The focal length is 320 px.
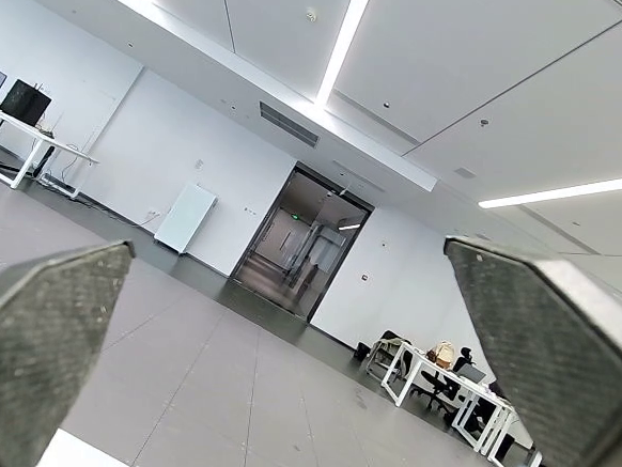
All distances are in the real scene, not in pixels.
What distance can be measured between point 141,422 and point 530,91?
9.723 ft

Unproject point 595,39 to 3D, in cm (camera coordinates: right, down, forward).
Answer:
(150.7, -102.6, 171.0)

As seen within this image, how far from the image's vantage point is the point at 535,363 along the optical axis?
0.204 feet

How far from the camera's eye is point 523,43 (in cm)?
193.6

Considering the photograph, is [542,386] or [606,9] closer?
[542,386]

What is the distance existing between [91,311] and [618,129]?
298.3 cm

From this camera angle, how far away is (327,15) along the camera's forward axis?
2.49 m

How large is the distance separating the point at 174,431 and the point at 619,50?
2.95 m

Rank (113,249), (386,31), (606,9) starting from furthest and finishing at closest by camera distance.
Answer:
(386,31) > (606,9) > (113,249)

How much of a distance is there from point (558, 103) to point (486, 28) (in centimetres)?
72.3

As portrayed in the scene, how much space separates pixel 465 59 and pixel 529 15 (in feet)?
1.56

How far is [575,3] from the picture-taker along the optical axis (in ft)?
5.29

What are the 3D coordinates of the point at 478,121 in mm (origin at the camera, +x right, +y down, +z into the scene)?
(1369, -918, 2675)

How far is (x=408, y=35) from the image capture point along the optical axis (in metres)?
2.29

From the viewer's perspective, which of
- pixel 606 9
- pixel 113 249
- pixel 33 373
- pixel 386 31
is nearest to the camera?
pixel 33 373

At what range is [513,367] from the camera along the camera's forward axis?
0.223 ft

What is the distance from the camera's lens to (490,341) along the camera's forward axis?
7.6 centimetres

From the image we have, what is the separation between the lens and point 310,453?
193.5 cm

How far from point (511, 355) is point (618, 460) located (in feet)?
0.07

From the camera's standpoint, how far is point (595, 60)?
1.81 meters

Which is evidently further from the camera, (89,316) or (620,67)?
(620,67)

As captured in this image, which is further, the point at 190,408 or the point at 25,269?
the point at 190,408

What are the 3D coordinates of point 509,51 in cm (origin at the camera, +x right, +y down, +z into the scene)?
(122.7, -112.2, 202.6)
